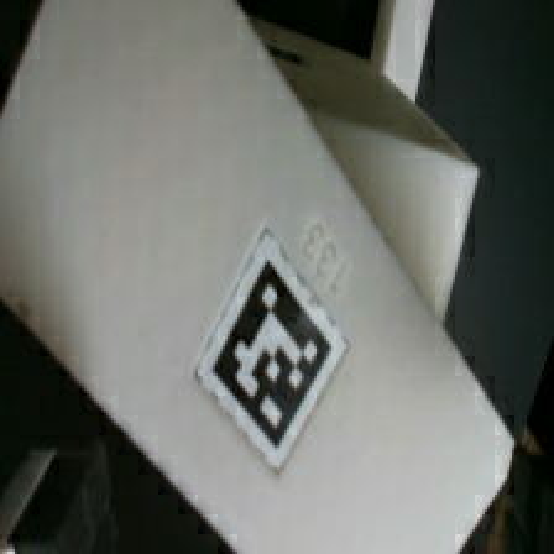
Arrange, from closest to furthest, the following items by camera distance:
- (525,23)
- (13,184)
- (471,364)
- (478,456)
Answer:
(13,184), (478,456), (525,23), (471,364)

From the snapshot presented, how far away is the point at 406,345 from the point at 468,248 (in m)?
0.208

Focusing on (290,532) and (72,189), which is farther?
(290,532)

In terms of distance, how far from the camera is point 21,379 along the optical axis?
272 mm

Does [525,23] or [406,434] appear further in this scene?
[525,23]

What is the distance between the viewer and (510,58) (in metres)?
0.245

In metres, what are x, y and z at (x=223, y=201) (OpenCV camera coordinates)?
(-0.012, -0.008, 0.081)

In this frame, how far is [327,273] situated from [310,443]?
0.99 inches

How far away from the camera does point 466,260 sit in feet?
0.899

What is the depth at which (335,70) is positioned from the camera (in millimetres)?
170

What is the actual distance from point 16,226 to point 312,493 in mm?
74

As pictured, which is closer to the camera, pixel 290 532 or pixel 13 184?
pixel 13 184

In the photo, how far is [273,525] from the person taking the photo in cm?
9.9

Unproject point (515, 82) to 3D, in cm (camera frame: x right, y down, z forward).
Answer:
(14.9, -6.8, 24.9)

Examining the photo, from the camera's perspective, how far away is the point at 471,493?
0.101 m

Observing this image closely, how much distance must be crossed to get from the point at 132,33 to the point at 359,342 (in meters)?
0.060

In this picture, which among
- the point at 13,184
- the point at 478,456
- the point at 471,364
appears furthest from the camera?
the point at 471,364

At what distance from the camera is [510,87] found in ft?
0.818

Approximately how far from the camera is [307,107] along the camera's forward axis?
110 mm

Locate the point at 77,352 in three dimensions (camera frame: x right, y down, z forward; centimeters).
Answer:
(-4.4, 1.0, 8.6)

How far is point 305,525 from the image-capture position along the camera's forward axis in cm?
9.9

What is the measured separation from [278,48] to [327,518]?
0.116 m
